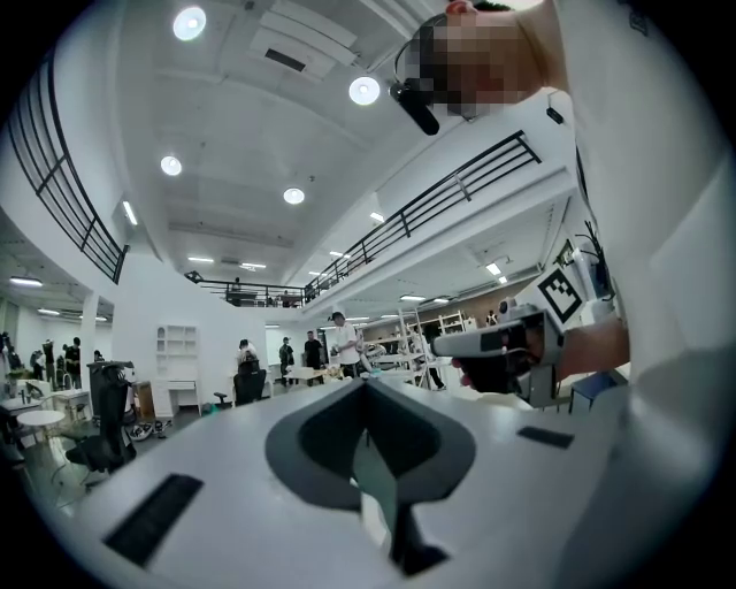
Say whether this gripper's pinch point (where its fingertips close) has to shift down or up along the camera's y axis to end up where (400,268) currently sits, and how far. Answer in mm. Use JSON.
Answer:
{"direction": "up", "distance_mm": 563}

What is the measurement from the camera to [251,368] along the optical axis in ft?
6.045

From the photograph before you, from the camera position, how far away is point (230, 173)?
3.586 m

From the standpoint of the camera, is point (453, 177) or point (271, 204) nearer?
point (453, 177)

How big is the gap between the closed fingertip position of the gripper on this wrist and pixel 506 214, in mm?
2950

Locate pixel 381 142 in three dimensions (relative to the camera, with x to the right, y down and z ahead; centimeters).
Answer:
(37.1, -400.5, 367.2)

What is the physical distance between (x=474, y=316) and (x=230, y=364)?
903.4cm

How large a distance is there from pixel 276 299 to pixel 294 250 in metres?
2.381

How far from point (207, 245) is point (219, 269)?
5.643 ft

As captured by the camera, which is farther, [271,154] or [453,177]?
[271,154]

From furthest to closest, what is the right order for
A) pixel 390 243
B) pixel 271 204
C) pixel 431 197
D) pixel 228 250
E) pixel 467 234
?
pixel 228 250, pixel 271 204, pixel 390 243, pixel 431 197, pixel 467 234

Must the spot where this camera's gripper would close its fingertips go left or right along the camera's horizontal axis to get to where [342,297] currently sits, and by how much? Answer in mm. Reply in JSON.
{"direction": "left", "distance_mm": 684}

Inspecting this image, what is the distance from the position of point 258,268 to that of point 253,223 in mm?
3332

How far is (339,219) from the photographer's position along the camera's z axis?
4.985 metres

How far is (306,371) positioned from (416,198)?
3904 millimetres

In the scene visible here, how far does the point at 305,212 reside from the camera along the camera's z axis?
5.801m

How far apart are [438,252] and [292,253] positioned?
22.077 ft

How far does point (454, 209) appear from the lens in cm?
248.1

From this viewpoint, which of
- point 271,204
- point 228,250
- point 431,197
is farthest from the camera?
point 228,250

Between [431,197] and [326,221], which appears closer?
[431,197]

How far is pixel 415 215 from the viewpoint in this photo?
11.070 ft

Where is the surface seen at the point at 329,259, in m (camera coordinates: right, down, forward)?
(-1.937, -1.834, 8.742)

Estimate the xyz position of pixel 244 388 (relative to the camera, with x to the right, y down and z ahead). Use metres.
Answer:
(-1.490, 1.138, 1.705)

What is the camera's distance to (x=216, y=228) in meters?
5.291

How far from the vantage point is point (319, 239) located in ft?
19.108

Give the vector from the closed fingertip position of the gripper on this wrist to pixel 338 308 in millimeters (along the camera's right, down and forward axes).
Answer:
(-837, 357, 4908)

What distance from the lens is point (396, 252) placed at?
327.4 cm
